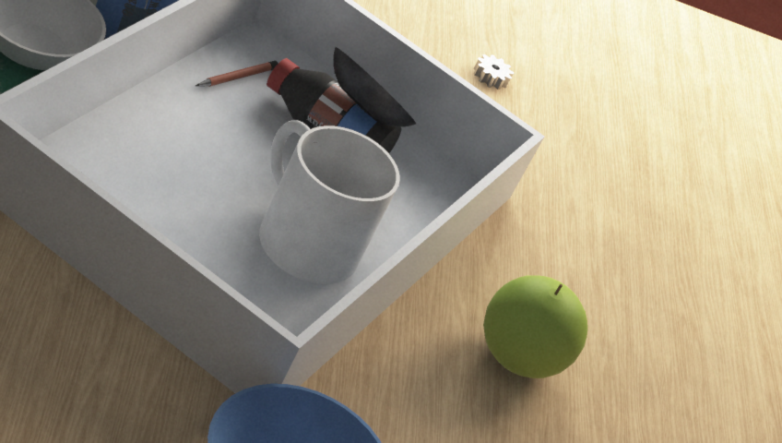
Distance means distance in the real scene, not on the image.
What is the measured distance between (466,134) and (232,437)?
44.7cm

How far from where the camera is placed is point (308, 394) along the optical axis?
1245 millimetres

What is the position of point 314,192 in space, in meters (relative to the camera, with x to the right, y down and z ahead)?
(-0.058, -0.022, 1.334)

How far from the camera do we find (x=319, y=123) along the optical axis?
1.499 meters

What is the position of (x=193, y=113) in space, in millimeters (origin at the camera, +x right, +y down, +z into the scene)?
(-168, -91, 1485)

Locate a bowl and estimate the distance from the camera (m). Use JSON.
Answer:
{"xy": [48, 30], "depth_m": 1.492}

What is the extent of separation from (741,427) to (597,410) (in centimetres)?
13.9

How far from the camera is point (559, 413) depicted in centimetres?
138.9

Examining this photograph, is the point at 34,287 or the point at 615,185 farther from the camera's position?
the point at 615,185

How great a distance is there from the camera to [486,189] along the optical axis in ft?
4.753

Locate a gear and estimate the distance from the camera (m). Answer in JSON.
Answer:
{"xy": [492, 72], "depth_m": 1.691}

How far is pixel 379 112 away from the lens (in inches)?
56.76

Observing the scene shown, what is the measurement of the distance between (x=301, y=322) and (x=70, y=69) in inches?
10.44

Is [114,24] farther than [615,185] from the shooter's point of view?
No

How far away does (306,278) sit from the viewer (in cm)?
138.3

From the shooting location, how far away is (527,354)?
53.51 inches

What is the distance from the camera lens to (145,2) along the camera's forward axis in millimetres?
1484

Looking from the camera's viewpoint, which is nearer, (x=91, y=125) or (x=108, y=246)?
(x=108, y=246)

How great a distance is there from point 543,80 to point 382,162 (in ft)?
1.285
